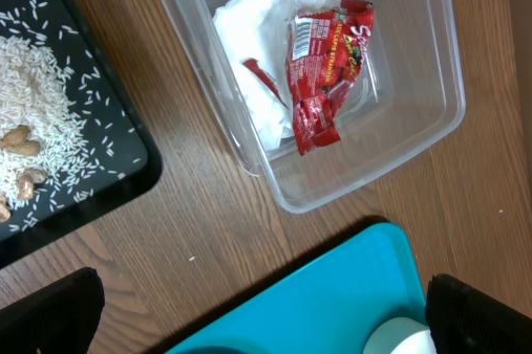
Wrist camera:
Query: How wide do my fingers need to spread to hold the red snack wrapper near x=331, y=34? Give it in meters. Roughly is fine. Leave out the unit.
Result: 0.06
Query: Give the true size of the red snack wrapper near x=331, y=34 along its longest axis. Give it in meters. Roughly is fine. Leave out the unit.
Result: 0.11
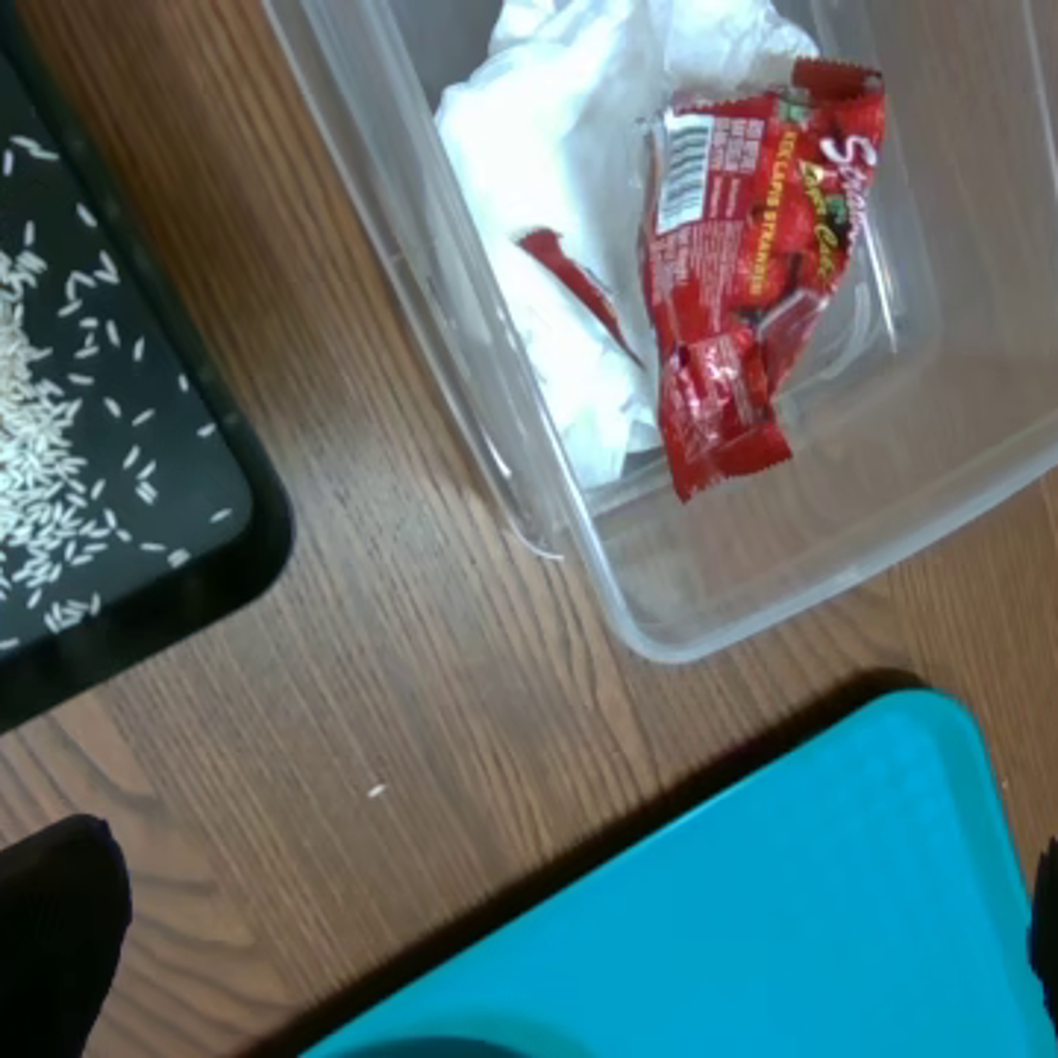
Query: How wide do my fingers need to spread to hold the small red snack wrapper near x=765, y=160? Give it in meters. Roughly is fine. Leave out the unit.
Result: 0.06
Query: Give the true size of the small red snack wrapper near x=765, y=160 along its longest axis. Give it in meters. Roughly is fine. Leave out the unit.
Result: 0.11
